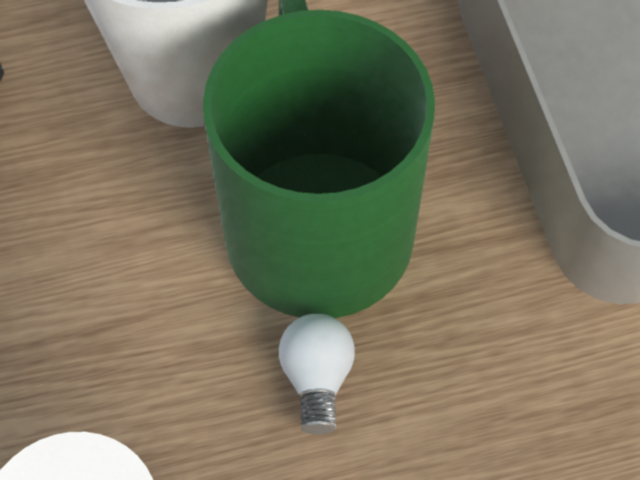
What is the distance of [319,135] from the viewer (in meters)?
0.47

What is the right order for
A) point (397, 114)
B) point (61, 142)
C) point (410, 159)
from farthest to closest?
point (61, 142) → point (397, 114) → point (410, 159)

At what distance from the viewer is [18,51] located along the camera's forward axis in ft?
1.68

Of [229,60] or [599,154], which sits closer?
[229,60]

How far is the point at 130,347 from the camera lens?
1.450 feet

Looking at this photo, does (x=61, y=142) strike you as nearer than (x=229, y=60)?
No

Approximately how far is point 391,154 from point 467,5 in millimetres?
100

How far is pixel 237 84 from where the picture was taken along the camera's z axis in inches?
16.04

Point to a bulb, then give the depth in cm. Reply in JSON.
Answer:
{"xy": [317, 367], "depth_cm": 41.0}

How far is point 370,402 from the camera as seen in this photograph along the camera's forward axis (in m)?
0.43

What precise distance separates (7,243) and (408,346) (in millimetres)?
177

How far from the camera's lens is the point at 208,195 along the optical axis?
47.5 cm

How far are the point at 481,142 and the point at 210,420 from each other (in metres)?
0.17

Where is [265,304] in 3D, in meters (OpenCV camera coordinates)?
(-0.023, 0.027, 0.451)

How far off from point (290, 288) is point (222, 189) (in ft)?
0.18

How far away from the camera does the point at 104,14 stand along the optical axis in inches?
16.44

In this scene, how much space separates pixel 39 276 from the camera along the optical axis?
1.499ft

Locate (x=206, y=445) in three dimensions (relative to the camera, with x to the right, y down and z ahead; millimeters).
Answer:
(-44, 80, 423)
